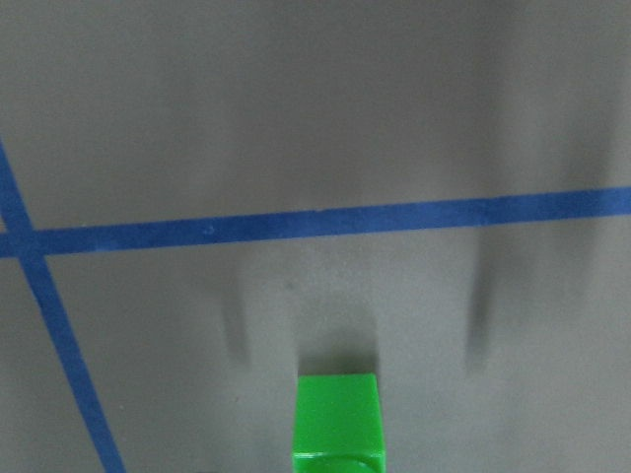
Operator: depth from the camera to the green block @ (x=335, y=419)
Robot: 16.5 cm
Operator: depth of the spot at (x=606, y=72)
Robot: 13.7 cm
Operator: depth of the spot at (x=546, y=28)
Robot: 13.3 cm
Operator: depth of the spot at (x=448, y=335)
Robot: 17.8 cm
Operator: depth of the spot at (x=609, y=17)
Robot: 13.1 cm
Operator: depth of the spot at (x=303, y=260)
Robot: 16.6 cm
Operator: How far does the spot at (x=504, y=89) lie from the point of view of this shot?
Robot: 14.0 cm
